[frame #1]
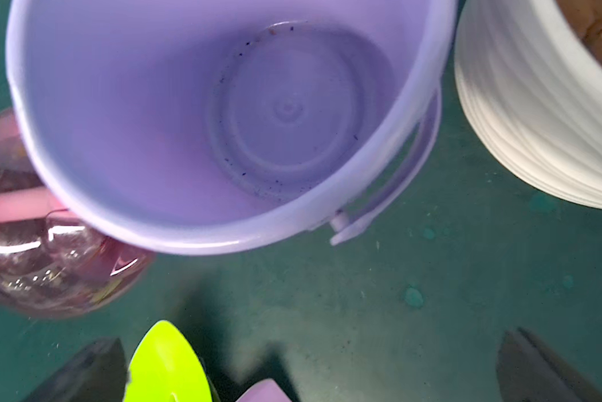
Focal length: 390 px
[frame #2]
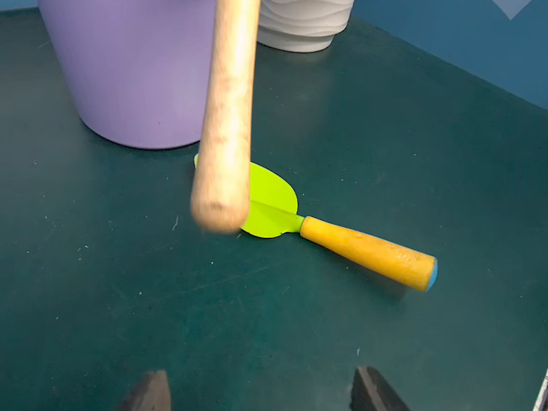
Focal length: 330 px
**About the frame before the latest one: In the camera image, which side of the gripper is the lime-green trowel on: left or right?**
Left

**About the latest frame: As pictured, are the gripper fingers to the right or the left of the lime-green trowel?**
Left

